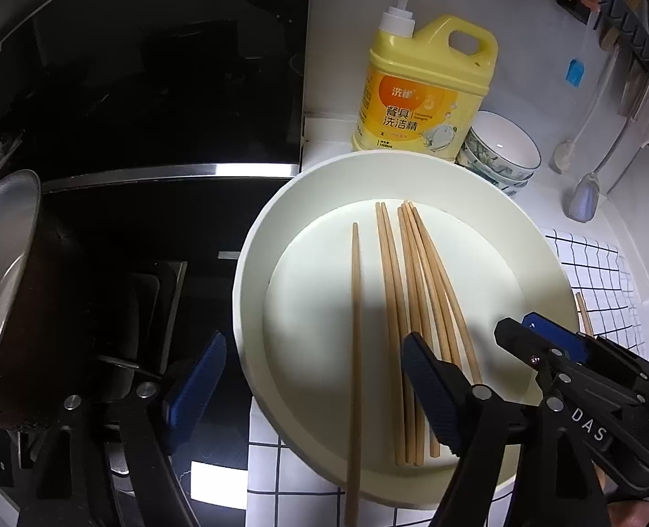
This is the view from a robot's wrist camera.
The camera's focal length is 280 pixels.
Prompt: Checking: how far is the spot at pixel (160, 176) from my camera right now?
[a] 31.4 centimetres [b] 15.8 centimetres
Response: a

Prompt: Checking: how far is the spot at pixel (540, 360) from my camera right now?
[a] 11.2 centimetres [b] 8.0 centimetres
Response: a

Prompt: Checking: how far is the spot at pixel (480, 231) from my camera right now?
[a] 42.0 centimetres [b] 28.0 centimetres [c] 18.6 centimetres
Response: b

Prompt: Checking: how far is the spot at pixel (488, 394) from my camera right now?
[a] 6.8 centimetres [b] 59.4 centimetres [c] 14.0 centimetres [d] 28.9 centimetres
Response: a

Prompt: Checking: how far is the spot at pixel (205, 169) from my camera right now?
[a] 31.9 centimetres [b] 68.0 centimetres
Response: a

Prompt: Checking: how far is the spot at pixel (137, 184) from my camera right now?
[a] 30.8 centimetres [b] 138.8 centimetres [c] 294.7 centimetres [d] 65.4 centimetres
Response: a

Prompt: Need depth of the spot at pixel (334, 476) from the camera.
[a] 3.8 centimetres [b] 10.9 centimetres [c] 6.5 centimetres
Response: b

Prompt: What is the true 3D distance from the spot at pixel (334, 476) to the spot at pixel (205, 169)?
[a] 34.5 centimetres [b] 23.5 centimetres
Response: a

